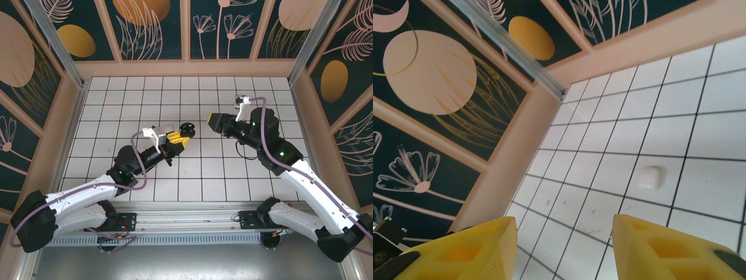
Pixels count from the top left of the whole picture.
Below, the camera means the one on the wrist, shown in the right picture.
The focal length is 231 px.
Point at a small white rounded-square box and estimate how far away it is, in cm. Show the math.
Pixel: (651, 176)
Endpoints: (637, 178), (662, 178)
Size in pixels = 662 - 637 = 25 px
Actual size: about 4.8 cm
Distance from the camera = focal length * actual size / size in pixels = 231 * 4.8 / 25 = 44.4 cm
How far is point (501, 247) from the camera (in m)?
0.073
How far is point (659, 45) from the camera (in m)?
0.601
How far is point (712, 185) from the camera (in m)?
0.375
